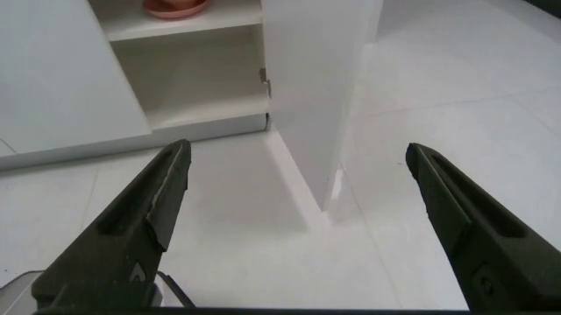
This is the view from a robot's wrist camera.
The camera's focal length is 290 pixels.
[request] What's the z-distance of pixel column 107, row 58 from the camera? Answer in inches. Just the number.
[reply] 27.4
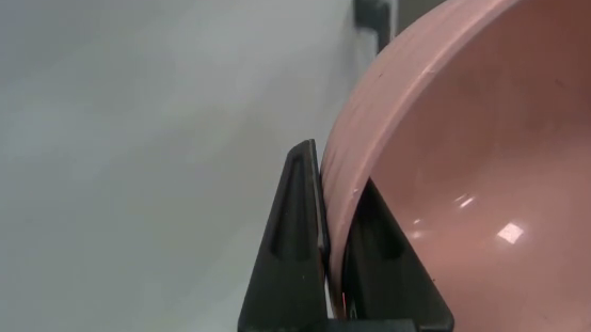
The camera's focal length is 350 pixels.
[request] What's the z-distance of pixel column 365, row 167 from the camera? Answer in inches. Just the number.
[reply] 2.9
